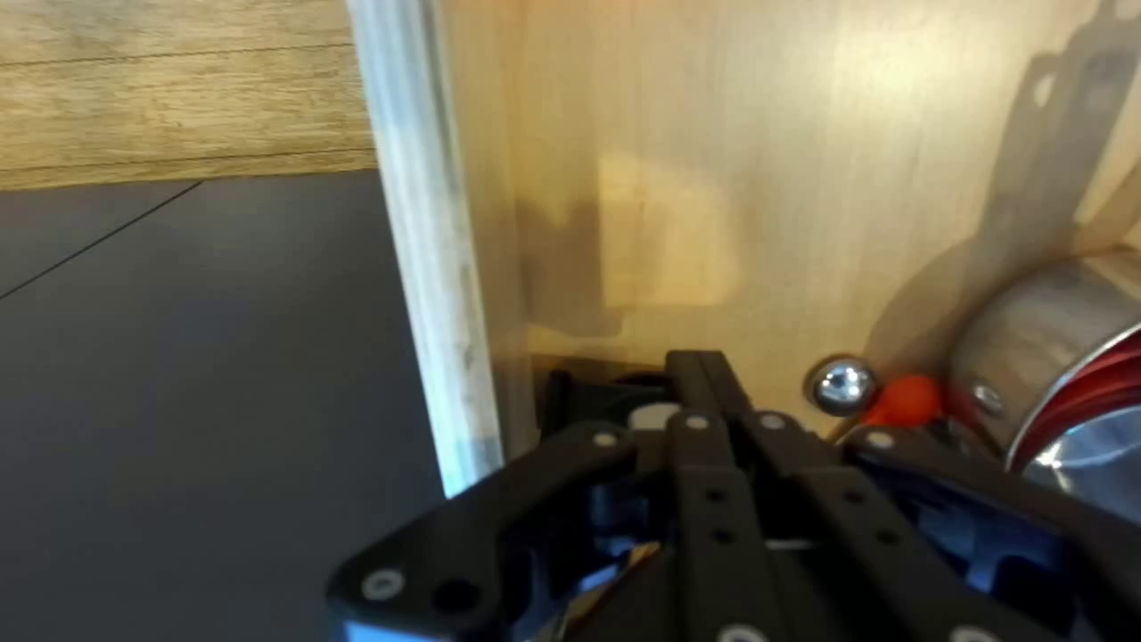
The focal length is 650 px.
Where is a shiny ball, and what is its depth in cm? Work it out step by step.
Position in the image: (841, 382)
Opposite edges: (814, 404), (871, 370)
Apparent span = sqrt((871 - 814)^2 + (404 - 370)^2) = 66 px
Actual span: about 2.1 cm
Depth = focal length * actual span / apparent span = 650 * 2.1 / 66 = 20.7 cm
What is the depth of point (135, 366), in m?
0.450
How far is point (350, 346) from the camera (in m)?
0.458
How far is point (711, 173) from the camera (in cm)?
19.0
